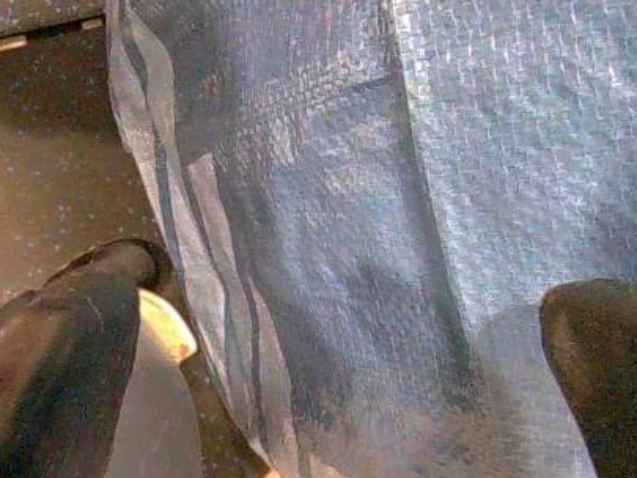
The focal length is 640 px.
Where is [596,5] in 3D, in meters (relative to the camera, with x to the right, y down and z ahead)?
(0.043, -0.036, 0.105)

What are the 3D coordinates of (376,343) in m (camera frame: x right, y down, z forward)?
(0.017, 0.031, 0.188)

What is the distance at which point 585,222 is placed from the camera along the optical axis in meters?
0.118

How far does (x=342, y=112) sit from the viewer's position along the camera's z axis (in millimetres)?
167

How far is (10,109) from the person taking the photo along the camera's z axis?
0.569 meters

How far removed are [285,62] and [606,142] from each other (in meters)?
0.102

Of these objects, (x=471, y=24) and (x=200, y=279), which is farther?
(x=200, y=279)

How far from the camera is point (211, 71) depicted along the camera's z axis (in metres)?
0.233

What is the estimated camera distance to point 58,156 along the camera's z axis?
58.2cm

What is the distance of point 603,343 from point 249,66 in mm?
151

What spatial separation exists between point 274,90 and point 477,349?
0.324 feet

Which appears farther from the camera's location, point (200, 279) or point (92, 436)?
point (200, 279)

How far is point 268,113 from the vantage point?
201 mm

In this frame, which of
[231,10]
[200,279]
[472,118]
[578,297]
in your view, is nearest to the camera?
[578,297]

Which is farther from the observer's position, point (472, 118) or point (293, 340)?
point (293, 340)

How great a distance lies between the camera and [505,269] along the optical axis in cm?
13.3

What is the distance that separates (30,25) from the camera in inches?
22.06

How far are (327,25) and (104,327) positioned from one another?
110 millimetres

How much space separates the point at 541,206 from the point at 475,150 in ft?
0.055

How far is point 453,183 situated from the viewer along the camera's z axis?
136 mm

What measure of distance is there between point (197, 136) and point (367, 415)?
5.33 inches

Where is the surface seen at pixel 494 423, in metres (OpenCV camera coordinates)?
(0.040, 0.042, 0.148)

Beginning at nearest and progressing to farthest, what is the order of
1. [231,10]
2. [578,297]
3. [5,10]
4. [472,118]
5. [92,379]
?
[92,379] → [578,297] → [472,118] → [231,10] → [5,10]
